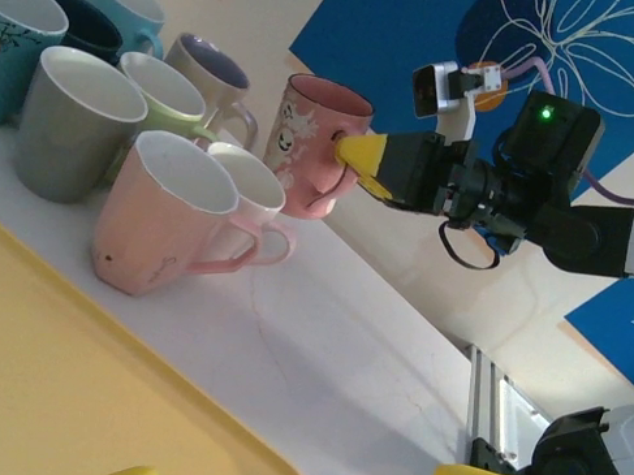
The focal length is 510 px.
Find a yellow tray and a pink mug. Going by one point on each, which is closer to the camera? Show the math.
Yellow tray: pixel (14, 393), depth ≈ 30.3 cm
Pink mug: pixel (320, 112), depth ≈ 44.7 cm
Comparison: 30.3 < 44.7
Answer: yellow tray
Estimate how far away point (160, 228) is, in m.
0.353
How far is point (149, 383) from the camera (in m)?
0.367
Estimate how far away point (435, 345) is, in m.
0.701
